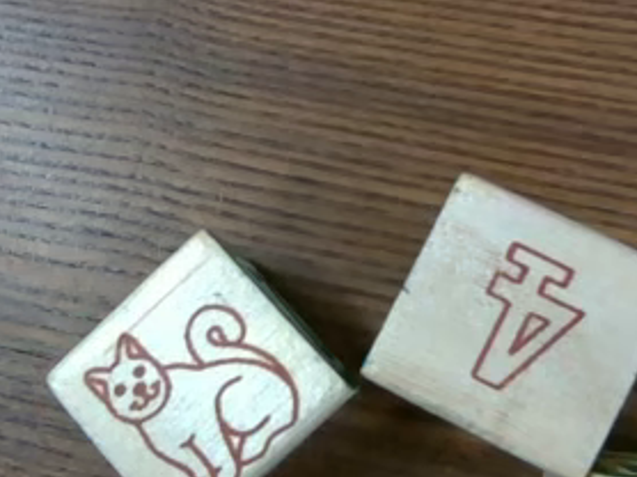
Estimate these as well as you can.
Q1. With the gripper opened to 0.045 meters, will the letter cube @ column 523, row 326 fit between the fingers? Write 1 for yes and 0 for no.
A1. 1

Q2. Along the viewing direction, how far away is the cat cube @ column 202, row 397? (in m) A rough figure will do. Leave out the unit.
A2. 0.10

